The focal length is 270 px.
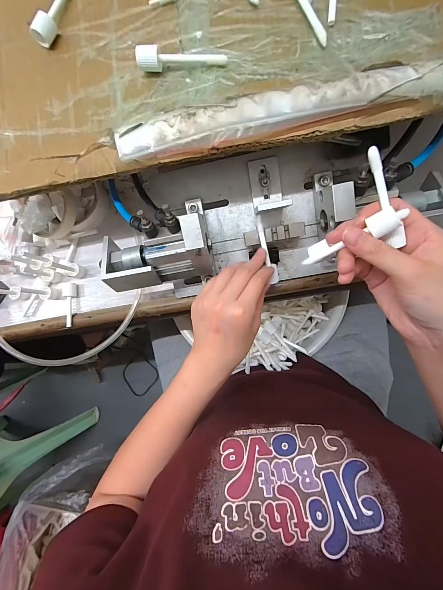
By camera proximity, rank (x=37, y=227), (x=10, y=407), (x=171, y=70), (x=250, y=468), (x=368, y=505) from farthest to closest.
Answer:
(x=10, y=407)
(x=37, y=227)
(x=171, y=70)
(x=250, y=468)
(x=368, y=505)

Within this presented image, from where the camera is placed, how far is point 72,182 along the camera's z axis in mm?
270

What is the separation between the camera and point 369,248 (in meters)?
0.208

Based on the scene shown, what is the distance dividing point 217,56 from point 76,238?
11.88 inches

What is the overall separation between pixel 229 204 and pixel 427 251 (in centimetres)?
21.2

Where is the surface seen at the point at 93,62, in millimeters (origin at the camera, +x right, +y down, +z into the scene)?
(-129, -234, 268)

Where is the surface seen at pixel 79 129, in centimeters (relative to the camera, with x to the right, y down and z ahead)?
(-14.3, -16.6, 26.7)

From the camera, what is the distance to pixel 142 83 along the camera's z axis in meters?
0.259

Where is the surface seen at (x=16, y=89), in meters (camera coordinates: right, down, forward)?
(-0.215, -0.216, 0.280)

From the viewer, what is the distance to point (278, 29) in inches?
9.72

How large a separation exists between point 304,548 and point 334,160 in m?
0.361

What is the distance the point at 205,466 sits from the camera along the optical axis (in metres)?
0.218

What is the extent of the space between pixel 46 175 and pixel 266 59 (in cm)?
24.0

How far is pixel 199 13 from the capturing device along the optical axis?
254mm

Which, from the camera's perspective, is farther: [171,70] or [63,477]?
[63,477]

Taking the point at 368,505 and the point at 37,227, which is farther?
the point at 37,227

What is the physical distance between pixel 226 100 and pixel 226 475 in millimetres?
318

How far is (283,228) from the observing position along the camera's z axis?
0.307m

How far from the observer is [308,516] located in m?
0.184

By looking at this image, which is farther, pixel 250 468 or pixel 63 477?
pixel 63 477

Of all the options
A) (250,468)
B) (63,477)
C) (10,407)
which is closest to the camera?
(250,468)

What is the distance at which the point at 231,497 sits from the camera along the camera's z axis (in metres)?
0.198

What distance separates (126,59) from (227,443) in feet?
1.240
